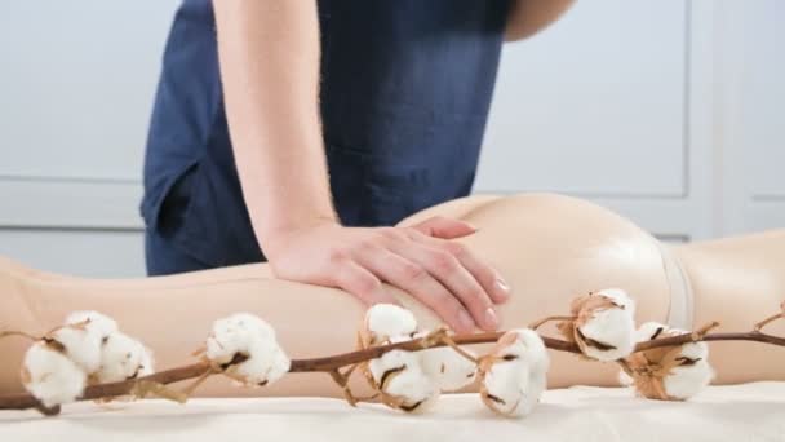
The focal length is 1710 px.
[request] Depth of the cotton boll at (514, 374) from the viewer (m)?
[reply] ~0.904 meters
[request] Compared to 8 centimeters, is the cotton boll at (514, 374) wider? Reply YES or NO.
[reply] NO
